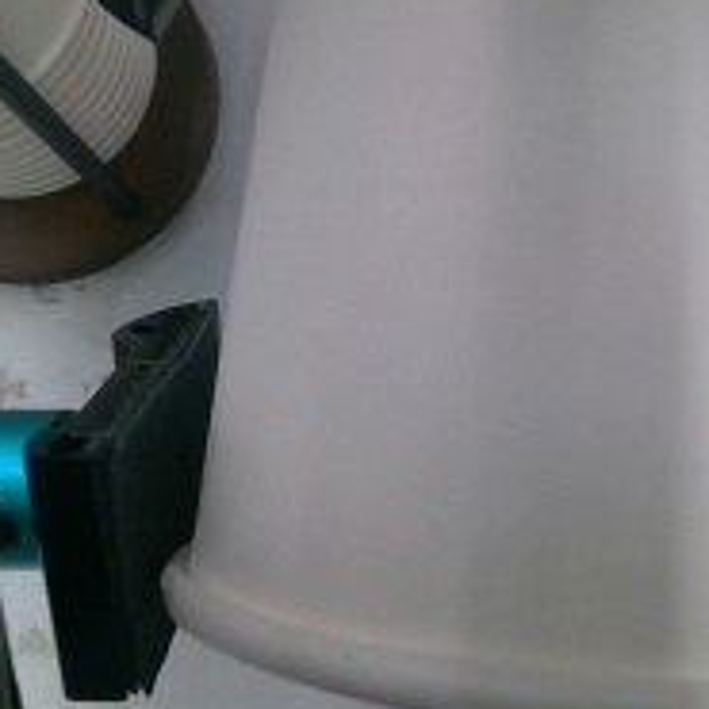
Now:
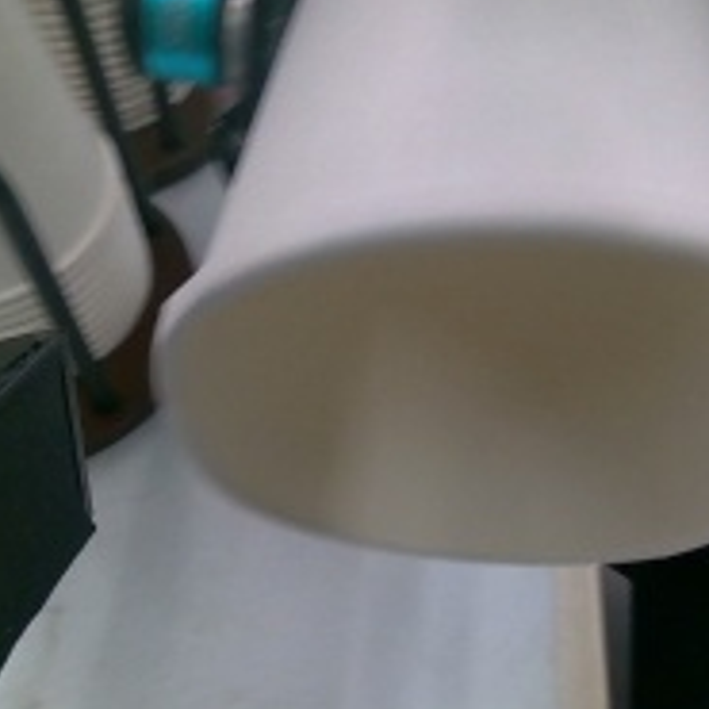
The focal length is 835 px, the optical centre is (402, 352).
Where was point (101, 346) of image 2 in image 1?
[107, 148]
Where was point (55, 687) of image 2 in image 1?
hidden
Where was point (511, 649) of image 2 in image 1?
hidden
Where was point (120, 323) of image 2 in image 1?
[128, 115]
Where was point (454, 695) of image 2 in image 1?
hidden
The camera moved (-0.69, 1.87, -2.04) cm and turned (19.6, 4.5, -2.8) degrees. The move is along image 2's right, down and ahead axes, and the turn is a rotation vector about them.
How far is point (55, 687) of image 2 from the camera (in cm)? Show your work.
Match in image 1: hidden, so can't triangulate
Depth ≈ 22.2 cm
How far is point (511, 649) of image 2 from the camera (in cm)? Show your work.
Match in image 1: hidden, so can't triangulate
Depth ≈ 23.6 cm
